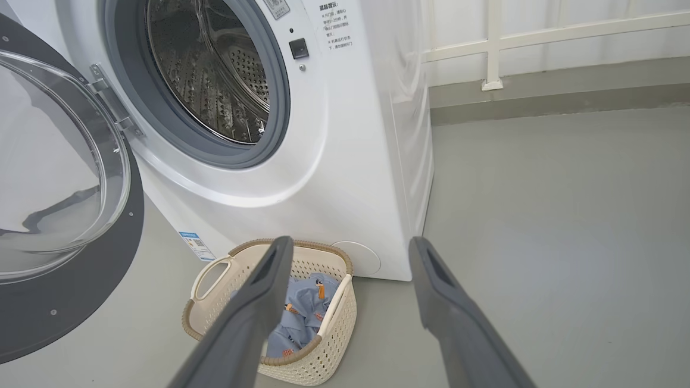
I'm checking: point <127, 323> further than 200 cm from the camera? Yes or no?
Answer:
No
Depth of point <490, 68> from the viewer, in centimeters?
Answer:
102.8 cm
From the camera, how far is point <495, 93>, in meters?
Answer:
1.024 m
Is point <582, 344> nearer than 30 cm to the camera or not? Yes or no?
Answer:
No
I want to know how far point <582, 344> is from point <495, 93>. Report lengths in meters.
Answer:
0.849 m
